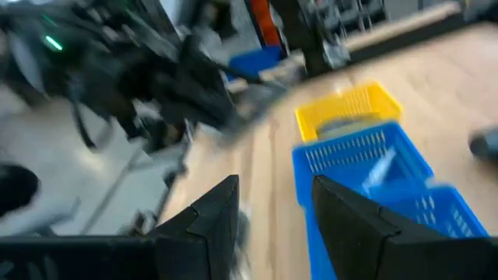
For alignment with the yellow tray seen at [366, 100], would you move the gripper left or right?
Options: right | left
right
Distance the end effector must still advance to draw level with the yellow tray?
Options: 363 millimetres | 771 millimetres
363 millimetres
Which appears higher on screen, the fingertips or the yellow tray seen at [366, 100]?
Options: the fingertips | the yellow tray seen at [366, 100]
the yellow tray seen at [366, 100]
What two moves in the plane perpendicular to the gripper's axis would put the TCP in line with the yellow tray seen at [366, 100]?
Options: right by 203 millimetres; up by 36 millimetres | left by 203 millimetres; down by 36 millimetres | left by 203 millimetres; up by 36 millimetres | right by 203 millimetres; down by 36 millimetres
right by 203 millimetres; down by 36 millimetres
